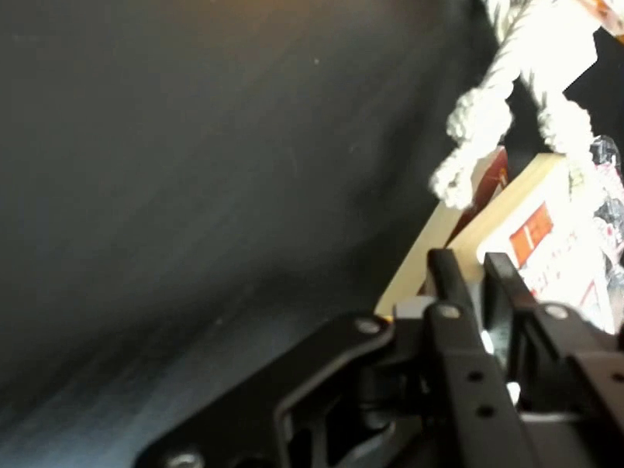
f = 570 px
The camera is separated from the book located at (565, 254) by 213 millimeters.
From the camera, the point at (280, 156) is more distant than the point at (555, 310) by 44 millimeters.
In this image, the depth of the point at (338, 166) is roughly 188 millimeters.
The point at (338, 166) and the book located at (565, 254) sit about 98 millimeters from each other.
